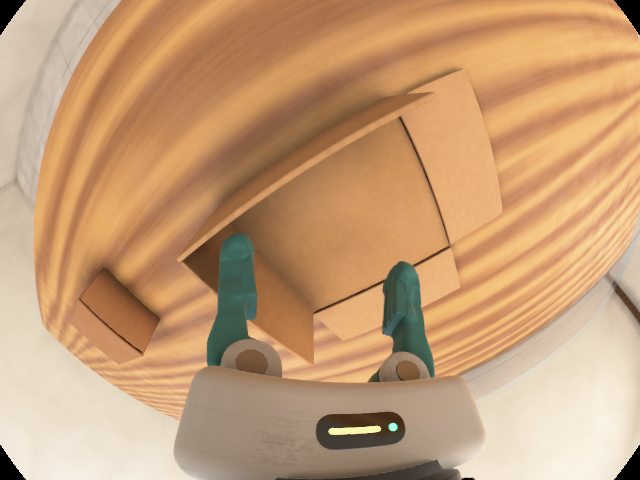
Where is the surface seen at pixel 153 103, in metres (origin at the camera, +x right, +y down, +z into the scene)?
(-0.116, -0.095, 0.110)

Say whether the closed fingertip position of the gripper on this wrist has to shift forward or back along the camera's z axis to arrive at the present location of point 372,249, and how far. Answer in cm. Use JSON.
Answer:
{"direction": "forward", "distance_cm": 5.2}

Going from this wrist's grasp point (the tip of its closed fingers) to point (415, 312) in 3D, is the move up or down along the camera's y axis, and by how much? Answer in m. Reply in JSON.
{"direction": "down", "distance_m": 0.019}

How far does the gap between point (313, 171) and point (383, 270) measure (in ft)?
0.330

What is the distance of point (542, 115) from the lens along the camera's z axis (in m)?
0.109

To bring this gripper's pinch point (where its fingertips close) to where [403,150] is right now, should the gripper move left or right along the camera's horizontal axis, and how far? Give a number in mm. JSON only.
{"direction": "right", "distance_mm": 52}

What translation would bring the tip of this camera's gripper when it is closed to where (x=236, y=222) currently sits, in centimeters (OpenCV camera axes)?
(-6.2, -2.6, 3.6)

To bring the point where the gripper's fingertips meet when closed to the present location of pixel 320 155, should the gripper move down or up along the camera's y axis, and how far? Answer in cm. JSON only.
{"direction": "up", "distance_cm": 4.4}

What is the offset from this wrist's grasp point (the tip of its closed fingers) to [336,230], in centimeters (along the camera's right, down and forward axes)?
(1.0, -2.0, 4.2)

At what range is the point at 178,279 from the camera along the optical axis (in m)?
0.195

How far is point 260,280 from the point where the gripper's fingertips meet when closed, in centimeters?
6.0

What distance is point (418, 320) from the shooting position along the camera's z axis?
88 mm

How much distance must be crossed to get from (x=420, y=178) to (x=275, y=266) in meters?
0.128

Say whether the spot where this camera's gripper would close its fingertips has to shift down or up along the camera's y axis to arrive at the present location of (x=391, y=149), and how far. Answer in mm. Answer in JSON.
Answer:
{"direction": "up", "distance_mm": 71}

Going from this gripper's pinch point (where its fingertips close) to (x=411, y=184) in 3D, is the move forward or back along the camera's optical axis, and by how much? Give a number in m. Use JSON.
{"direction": "forward", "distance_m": 0.023}

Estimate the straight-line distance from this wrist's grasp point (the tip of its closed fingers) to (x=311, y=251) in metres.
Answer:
0.052

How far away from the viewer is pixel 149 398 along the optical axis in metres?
0.528

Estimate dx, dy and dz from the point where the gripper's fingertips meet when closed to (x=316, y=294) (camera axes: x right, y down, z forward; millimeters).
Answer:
(-5, 35, 77)

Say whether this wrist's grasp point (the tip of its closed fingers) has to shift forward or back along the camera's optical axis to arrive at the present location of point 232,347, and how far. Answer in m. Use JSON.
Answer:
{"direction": "back", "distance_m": 0.063}

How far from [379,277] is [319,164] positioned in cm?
10.8
